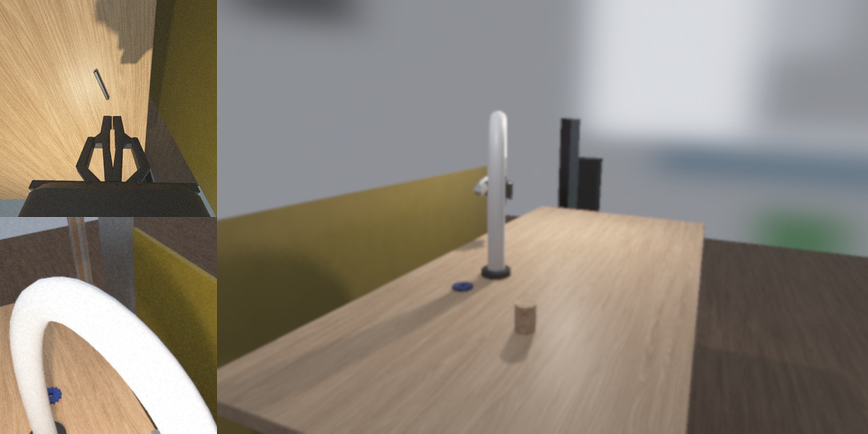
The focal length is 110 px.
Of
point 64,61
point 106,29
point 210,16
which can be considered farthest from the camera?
point 210,16

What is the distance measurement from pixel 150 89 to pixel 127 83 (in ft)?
3.734

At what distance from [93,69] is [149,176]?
1797 mm

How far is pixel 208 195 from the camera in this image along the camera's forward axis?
0.544 metres

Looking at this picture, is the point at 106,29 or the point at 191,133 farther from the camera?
the point at 191,133

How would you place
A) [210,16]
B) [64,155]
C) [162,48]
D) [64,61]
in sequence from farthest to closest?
[162,48] > [210,16] > [64,155] > [64,61]

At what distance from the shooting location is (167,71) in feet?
2.635

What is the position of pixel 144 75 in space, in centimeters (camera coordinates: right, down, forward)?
(6.4, -6.0, 20.6)

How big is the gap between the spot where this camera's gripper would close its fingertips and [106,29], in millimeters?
127

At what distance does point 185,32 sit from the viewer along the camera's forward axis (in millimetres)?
562

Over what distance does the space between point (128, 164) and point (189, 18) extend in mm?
686

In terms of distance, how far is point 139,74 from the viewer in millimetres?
205

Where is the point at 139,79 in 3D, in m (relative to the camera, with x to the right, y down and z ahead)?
(0.058, -0.054, 0.211)

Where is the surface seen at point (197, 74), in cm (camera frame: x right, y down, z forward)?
(40.0, -15.3, 51.7)

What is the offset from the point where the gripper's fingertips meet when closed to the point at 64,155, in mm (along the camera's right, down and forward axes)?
(-149, 139, 223)

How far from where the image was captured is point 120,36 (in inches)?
6.63

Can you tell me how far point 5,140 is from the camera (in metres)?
0.322

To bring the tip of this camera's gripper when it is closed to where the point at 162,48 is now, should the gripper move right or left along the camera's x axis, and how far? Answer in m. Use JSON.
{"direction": "right", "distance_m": 0.387}

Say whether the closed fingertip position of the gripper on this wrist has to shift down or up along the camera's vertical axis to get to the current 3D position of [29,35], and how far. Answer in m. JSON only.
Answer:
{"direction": "up", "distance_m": 0.120}

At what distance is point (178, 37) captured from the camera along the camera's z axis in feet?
2.040

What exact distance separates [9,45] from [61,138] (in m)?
0.232

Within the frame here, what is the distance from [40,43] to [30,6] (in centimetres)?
4.2

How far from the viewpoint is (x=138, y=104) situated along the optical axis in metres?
0.247

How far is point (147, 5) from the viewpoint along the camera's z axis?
0.148 meters

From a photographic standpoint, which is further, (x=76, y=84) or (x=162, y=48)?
(x=162, y=48)

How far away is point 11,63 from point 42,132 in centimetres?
17.6
